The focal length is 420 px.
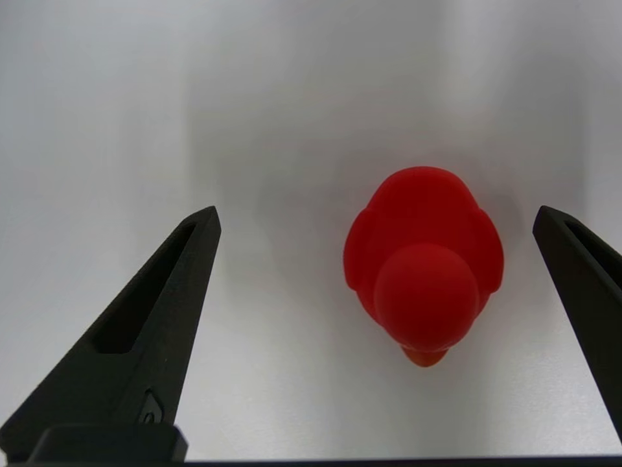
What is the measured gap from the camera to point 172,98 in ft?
0.518

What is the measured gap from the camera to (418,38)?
0.140 metres

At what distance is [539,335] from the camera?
0.427 feet

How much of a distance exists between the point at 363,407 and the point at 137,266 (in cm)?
9.6

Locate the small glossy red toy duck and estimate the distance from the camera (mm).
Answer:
(424, 262), 105 mm

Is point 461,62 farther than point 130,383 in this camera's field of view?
Yes

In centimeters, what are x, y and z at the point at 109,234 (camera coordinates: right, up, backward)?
(-7.4, 0.0, -16.2)

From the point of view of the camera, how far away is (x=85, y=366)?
0.073 m

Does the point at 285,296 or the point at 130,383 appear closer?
the point at 130,383

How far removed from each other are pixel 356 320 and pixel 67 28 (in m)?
0.154

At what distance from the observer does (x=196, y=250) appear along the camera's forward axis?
102 mm

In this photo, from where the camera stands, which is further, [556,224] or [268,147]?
[268,147]

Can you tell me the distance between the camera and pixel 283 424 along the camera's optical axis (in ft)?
0.484

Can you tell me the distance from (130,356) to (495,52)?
0.449 ft

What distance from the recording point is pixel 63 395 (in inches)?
2.68

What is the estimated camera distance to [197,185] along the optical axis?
0.155 meters

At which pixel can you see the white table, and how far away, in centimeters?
[59, 130], 16.7 centimeters

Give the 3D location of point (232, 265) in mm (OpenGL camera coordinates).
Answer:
(-27, -11, -152)

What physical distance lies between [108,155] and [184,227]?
7.5 centimetres
